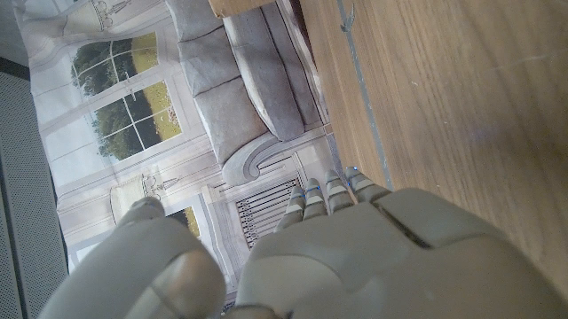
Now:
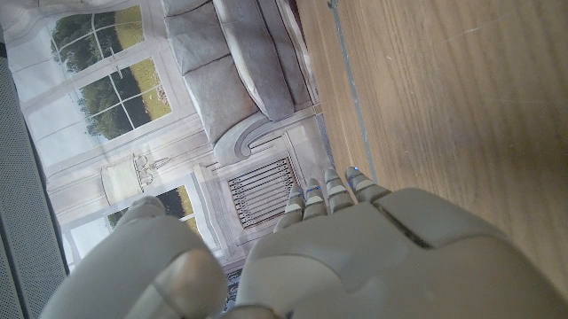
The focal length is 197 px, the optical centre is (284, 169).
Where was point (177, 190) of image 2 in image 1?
[184, 212]
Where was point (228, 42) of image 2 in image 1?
[239, 64]
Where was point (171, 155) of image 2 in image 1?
[180, 175]
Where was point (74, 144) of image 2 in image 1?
[86, 165]
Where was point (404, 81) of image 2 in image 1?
[434, 110]
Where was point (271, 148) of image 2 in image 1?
[280, 168]
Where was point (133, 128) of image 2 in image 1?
[144, 148]
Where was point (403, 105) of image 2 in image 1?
[433, 135]
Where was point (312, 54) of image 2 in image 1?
[322, 75]
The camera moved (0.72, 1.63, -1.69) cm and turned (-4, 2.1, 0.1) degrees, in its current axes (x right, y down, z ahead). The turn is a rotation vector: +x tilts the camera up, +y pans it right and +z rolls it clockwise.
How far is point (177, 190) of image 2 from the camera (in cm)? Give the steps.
Match in image 1: (184, 212)
Lens distortion: small
Corrected for the turn = (184, 212) rotated by (4, -2.1, -0.1) degrees = (176, 199)
Disparity in y = 199 − 190 = 9 px, too small to triangulate
Depth by eye ≈ 56.1 cm
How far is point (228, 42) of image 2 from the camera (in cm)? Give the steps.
Match in image 1: (239, 64)
Lens distortion: small, but non-square pixels can throw off triangulation
Depth by eye ≈ 54.1 cm
